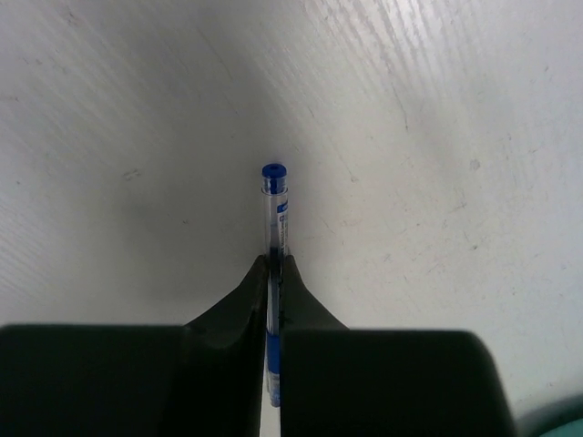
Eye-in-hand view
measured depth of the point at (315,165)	0.122 m
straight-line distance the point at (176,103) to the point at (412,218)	0.093 m
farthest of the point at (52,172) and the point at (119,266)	The point at (119,266)
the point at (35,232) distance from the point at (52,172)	0.029 m
